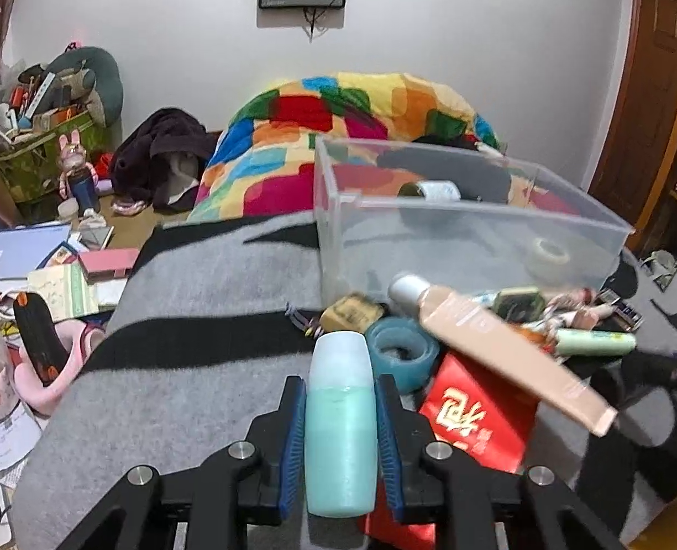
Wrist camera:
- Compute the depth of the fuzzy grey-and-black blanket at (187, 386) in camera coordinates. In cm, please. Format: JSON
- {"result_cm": 15.3}
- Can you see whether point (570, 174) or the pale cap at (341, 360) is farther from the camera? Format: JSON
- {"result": "point (570, 174)"}
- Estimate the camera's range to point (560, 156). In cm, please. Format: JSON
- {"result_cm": 193.8}
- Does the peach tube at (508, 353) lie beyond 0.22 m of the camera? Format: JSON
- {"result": false}
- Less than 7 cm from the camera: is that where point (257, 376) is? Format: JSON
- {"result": false}
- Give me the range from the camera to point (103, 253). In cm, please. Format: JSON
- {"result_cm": 57.4}
